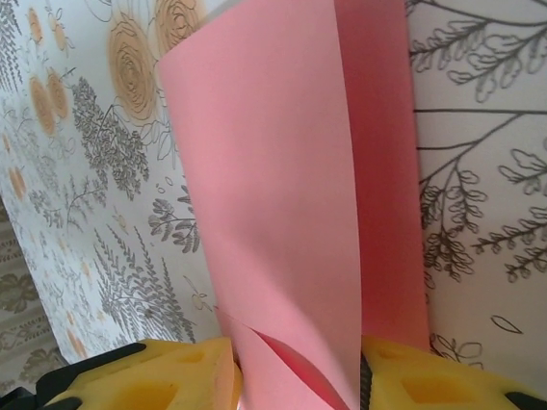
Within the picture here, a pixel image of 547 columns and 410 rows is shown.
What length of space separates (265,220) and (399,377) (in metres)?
0.054

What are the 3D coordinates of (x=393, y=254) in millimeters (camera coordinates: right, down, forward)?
(28, 12, 86)

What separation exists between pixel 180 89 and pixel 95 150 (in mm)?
111

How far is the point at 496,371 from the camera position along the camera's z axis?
79 mm

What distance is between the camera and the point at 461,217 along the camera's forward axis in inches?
2.94

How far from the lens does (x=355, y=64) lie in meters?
0.079

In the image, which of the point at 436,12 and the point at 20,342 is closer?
the point at 436,12

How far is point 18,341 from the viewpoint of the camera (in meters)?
0.633

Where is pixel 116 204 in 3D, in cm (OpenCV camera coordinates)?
(-8.9, 0.0, 21.5)

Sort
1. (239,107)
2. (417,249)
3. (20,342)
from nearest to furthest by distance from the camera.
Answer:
(417,249), (239,107), (20,342)

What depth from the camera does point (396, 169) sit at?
0.264 ft

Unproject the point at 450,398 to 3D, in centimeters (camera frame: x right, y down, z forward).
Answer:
(3.3, 3.6, 6.8)

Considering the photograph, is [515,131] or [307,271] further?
[307,271]

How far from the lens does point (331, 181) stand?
3.27 inches

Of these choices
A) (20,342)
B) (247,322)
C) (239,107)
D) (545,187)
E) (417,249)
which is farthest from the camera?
(20,342)

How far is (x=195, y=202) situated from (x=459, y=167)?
0.322ft

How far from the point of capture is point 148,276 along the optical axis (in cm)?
21.3

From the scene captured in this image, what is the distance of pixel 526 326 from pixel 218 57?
98 millimetres

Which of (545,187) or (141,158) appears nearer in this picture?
(545,187)

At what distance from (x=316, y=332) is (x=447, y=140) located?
0.058m

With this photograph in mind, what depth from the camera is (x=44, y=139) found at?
0.282 meters

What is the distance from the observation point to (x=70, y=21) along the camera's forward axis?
0.608 feet
